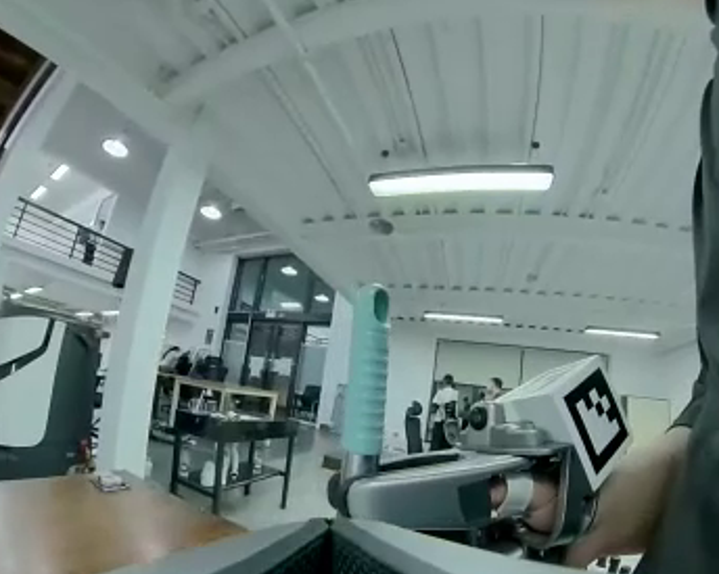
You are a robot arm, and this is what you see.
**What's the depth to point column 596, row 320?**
421.9 centimeters

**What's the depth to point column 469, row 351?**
492.8 centimeters

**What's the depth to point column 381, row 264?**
415.4 centimeters

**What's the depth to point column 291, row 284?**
544.4 centimeters

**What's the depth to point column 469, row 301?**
468.4 centimeters

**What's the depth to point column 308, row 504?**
249.7 centimeters

